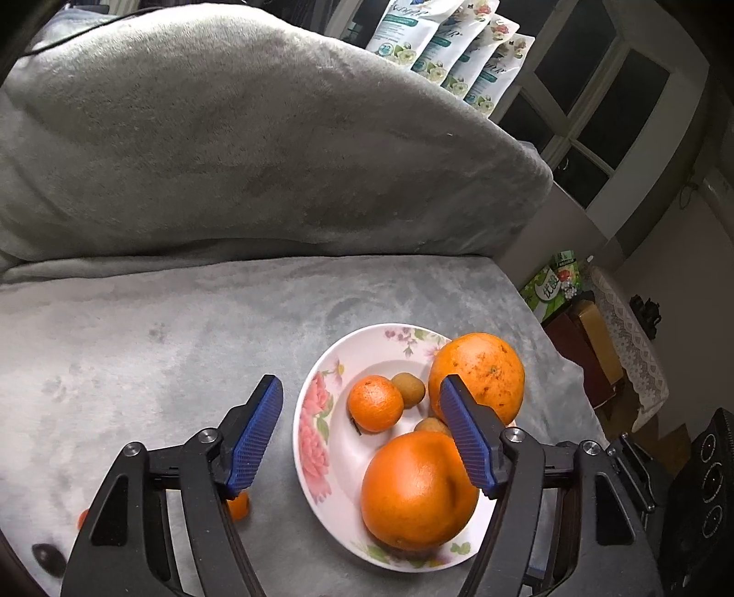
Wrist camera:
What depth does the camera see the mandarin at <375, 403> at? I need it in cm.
16.1 cm

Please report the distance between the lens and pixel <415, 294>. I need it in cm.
29.8 cm

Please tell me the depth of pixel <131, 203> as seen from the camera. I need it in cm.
13.4 cm

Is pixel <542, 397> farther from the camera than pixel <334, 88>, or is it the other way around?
pixel <542, 397>

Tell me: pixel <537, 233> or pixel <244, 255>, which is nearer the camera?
pixel <244, 255>

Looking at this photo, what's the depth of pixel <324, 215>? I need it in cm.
23.2 cm

